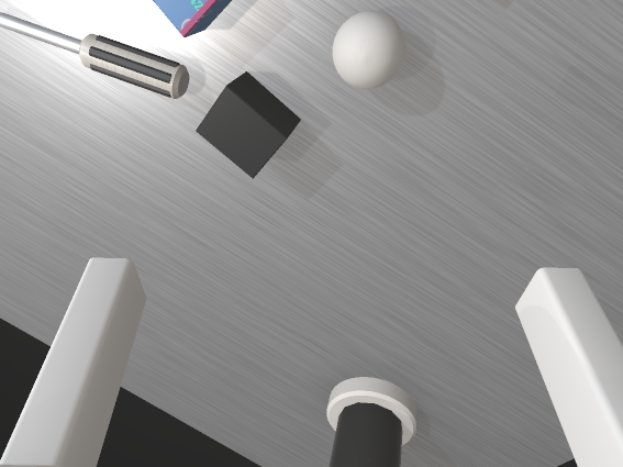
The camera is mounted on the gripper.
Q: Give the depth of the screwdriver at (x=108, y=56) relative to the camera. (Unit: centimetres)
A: 31
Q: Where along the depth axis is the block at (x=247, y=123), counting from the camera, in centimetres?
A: 29
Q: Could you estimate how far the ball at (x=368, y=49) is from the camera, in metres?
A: 0.25
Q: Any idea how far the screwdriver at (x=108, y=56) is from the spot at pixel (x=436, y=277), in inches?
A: 12
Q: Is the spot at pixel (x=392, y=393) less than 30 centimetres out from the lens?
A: no
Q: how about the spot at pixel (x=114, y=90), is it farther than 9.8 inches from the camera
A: yes
